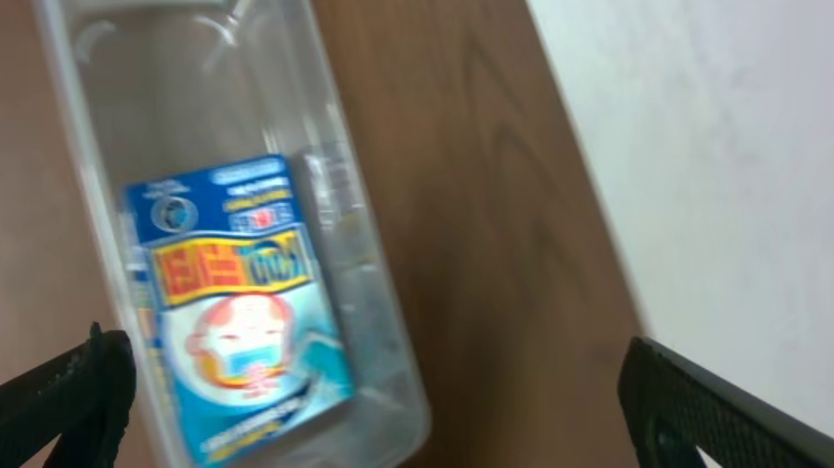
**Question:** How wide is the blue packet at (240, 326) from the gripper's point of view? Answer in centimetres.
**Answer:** 10.8

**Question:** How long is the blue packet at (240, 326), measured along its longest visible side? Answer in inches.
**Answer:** 6.7

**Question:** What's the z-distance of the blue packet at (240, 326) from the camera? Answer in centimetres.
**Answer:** 29.9

